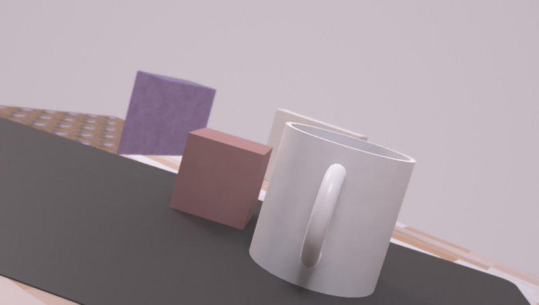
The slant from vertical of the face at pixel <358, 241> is 0°.
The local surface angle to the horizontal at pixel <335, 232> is 90°.
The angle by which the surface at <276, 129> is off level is 90°.
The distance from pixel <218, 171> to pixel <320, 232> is 5.3 inches.
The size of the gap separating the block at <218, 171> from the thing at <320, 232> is 0.9 inches.
